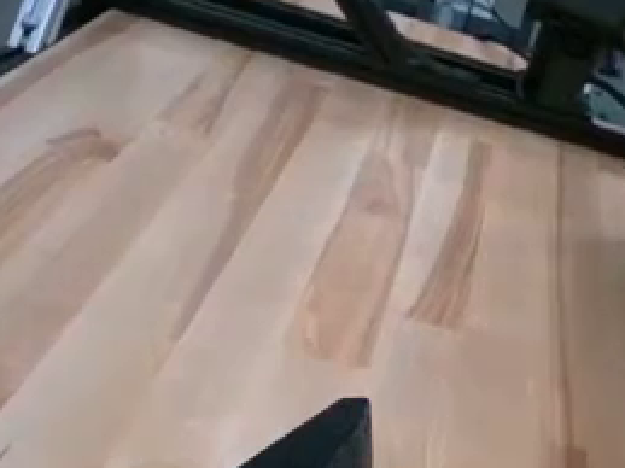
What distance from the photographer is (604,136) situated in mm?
639

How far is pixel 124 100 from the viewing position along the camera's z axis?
572mm

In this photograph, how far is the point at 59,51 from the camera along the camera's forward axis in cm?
61.7

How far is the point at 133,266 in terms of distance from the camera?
42.2cm

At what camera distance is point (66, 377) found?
1.151ft

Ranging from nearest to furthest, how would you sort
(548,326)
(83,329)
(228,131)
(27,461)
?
(27,461) < (83,329) < (548,326) < (228,131)

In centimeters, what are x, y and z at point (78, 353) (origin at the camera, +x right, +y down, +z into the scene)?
(-9.8, 5.2, 36.5)

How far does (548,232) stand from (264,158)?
0.634ft

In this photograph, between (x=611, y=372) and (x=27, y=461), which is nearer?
(x=27, y=461)

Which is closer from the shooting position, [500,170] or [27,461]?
[27,461]

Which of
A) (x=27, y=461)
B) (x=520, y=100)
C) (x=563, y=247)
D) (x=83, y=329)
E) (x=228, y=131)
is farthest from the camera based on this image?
(x=520, y=100)

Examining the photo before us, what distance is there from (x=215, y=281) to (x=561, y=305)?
19.4 centimetres

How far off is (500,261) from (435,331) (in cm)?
9.1

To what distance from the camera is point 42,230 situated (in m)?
0.436

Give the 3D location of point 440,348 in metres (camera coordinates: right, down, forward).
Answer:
(0.066, 0.059, 0.401)

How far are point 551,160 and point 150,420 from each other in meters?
0.399

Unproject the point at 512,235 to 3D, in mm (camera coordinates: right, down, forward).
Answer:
(131, 0, 506)

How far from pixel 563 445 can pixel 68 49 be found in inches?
17.94

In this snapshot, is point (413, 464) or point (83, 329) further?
point (83, 329)

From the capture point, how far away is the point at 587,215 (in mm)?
546

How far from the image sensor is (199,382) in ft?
1.178

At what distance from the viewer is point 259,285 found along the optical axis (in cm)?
42.4

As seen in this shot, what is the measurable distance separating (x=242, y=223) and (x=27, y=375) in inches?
6.18
